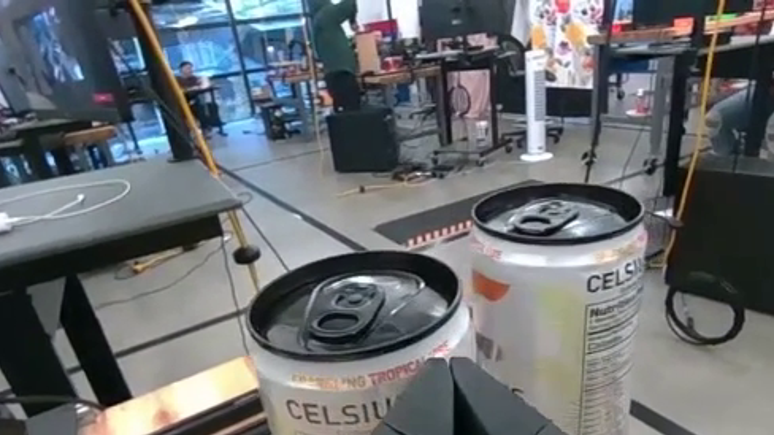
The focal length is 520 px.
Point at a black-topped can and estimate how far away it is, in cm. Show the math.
Position in the image: (362, 315)
Opposite edges: (260, 388), (469, 327)
Size in the image = √((469 − 260)² + (388 − 327)²) = 218 px
Real size ≈ 5.3 cm
Depth = focal length × real size / size in the image = 520 × 5.3 / 218 = 12.6 cm
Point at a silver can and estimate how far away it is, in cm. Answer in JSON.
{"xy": [559, 232], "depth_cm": 15.7}
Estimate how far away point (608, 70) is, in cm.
384.4
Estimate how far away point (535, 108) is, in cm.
446.8
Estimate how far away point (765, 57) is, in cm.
225.4
